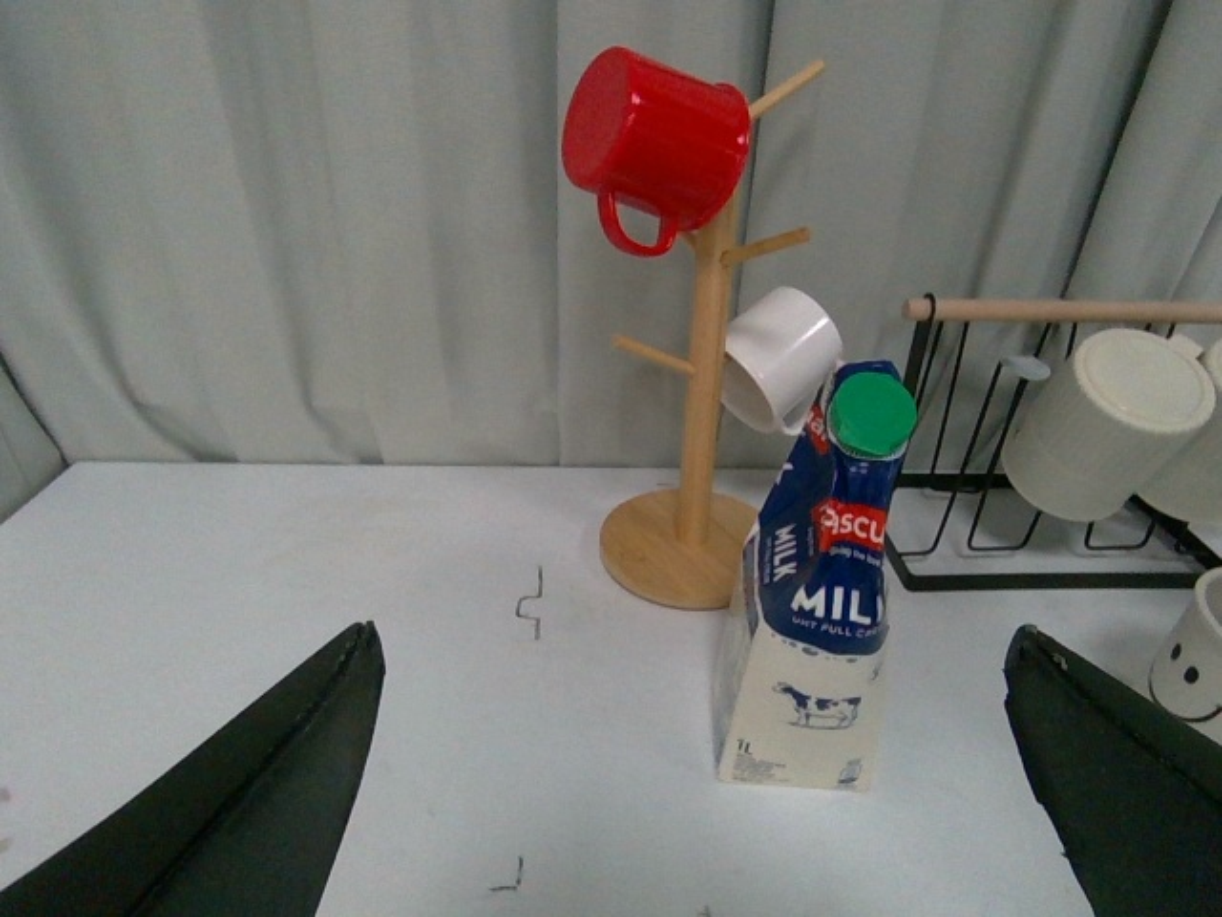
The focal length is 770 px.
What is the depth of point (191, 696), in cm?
41.4
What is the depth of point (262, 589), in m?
0.49
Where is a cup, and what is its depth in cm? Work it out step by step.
Position in the image: (655, 138)
Edges: (617, 247), (679, 72)
Size in pixels = √((679 - 617)² + (247 - 72)²) = 186 px
True size ≈ 8.2 cm
Distance = focal length · true size / size in pixels = 770 · 8.2 / 186 = 33.9 cm
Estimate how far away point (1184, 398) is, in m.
0.41
